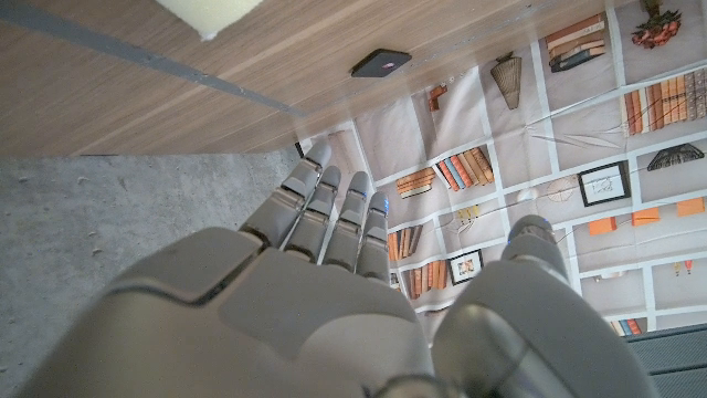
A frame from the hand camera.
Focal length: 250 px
For this image, determine the depth of the black card holder at 381,62.
(A) 15 in
(B) 25 in
(C) 9 in
(D) 42 in
Answer:
(A) 15 in
Pixel 583,216 vs pixel 283,90, which is nearer the lens?
(A) pixel 283,90
(B) pixel 583,216
Answer:
(A) pixel 283,90
Which sits further from the lens, pixel 403,287 or pixel 422,115?
(A) pixel 403,287
(B) pixel 422,115
Answer:
(A) pixel 403,287
Calculate the distance from pixel 422,115 to pixel 403,287.
(A) 2 in
(B) 11 in
(C) 5 in
(D) 22 in
Answer:
(D) 22 in
Relative to the camera, is pixel 202,139 nearer than pixel 601,173?
(A) No
(B) Yes
Answer:
(B) Yes
Need depth of pixel 308,17 from the camera.
(A) 9 in
(B) 5 in
Answer:
(A) 9 in
